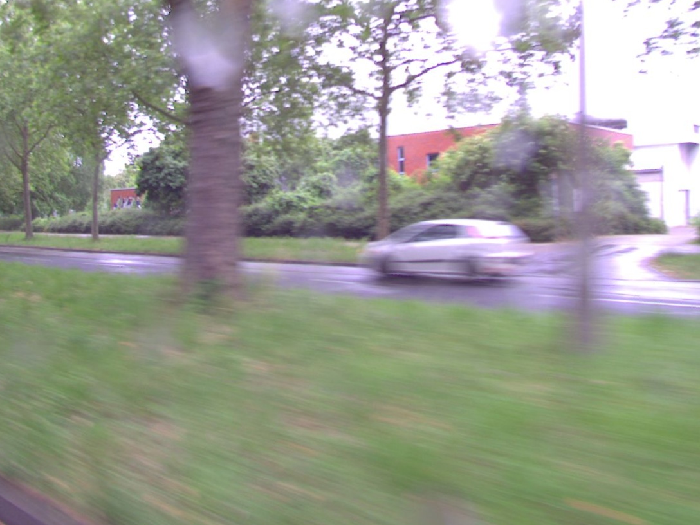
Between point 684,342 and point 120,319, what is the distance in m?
6.45

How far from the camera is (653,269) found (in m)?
17.8

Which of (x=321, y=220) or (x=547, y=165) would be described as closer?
(x=547, y=165)

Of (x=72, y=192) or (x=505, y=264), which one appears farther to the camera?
(x=72, y=192)

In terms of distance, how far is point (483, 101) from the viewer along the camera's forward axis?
2489 cm

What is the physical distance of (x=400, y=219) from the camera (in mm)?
29491

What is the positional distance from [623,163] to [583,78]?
3230 centimetres

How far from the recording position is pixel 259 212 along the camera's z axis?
41.7 m

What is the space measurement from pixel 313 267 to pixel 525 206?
1065cm

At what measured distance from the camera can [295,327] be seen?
7.20 m

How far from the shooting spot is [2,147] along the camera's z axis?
4349cm

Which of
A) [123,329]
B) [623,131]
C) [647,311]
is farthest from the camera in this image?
[623,131]

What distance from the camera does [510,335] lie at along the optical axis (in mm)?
8233

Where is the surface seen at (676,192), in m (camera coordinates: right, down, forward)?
(23.26, -4.95, 46.55)

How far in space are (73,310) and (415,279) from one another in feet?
26.3

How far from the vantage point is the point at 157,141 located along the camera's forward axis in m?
37.5

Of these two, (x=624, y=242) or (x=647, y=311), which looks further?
(x=624, y=242)

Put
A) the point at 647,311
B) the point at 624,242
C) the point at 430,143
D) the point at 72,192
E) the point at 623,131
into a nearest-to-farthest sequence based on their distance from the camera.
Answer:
the point at 647,311 < the point at 624,242 < the point at 430,143 < the point at 623,131 < the point at 72,192

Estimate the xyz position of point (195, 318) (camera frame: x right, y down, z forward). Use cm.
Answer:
(-169, 59, 698)

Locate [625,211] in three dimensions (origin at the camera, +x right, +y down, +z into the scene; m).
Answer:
(13.09, -2.38, 31.07)

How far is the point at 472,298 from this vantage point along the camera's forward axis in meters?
14.8

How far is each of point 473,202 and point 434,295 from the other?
51.4 feet

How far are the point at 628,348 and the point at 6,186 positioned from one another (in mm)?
64087
